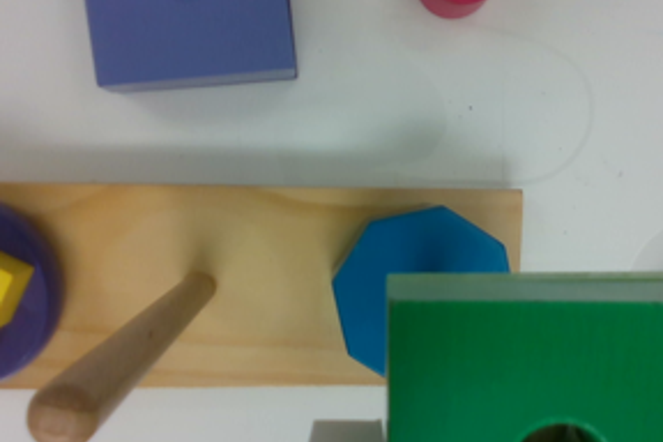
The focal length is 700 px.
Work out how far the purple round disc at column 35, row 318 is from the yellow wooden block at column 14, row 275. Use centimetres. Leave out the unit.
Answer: 2.8
